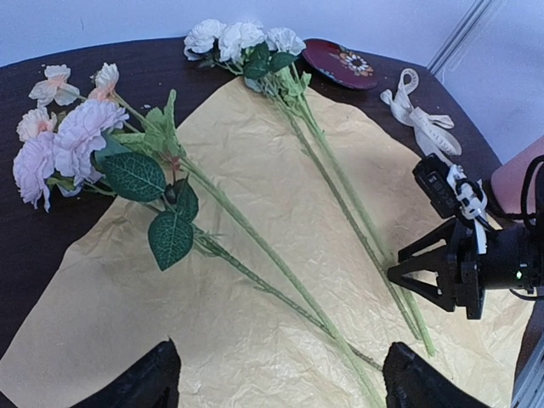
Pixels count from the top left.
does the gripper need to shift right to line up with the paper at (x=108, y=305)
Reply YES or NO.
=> NO
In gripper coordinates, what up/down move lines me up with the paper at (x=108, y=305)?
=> Go 5.9 cm down.
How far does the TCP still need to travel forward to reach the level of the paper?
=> About 7.9 cm, forward only.
